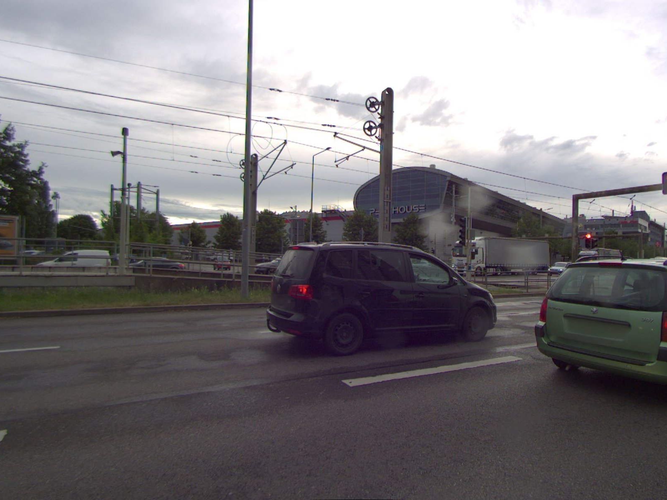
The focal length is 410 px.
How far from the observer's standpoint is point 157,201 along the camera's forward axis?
46.2 meters

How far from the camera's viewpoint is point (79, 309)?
9.41 metres

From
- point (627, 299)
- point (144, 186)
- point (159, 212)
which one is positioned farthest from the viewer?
point (159, 212)

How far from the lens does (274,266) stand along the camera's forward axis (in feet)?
19.1

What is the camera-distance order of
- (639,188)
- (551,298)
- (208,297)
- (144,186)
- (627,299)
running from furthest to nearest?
(144,186) → (639,188) → (208,297) → (551,298) → (627,299)

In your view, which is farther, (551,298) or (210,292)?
(210,292)

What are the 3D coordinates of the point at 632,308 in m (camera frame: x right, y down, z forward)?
(3.13, 0.59, 4.09)

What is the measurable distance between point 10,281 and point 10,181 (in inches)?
953

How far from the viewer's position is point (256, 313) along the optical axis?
6122 mm

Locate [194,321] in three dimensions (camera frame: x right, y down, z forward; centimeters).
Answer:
(-274, 137, 835)

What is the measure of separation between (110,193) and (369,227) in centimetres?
3815

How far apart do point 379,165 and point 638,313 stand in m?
11.8

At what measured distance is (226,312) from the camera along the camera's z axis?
9708mm

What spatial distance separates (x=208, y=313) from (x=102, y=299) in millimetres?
2856

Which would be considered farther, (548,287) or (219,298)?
(219,298)

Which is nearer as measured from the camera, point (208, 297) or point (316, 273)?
point (316, 273)

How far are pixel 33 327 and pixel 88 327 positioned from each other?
2.66 ft

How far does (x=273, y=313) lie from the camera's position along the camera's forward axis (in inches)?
222

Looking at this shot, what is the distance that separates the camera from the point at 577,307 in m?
4.59

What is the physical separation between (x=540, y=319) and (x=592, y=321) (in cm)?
70

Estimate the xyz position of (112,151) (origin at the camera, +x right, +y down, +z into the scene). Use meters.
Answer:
(-6.22, -2.68, 12.06)

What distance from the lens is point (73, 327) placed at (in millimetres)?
7662

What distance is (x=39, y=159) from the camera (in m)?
31.0
